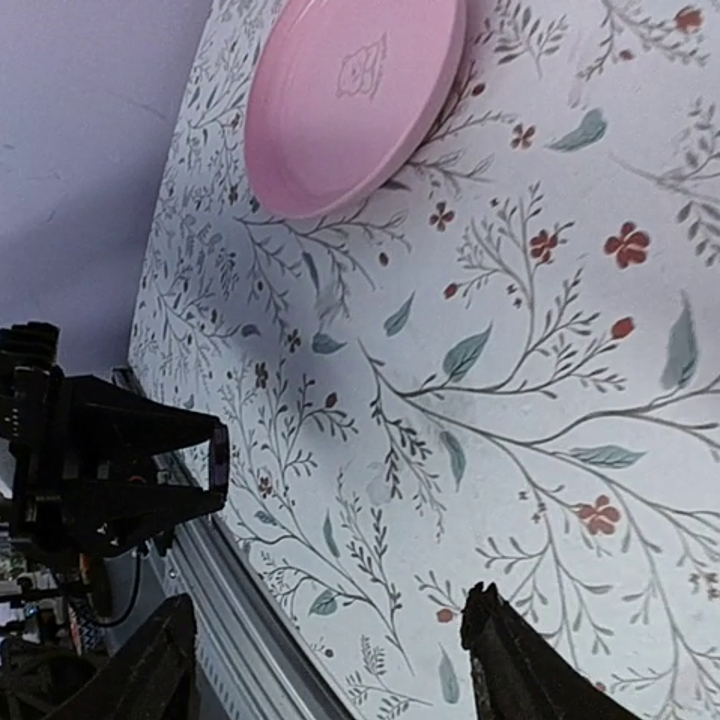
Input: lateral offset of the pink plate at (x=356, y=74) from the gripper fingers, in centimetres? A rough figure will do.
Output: 2 centimeters to the right.
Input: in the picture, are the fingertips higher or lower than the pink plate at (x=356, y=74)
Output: Lower.
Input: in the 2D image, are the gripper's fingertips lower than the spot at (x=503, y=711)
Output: No.
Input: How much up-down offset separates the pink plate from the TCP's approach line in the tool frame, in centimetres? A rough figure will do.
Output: 12 centimeters up.
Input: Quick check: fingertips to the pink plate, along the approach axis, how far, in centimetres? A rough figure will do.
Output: 26 centimeters.
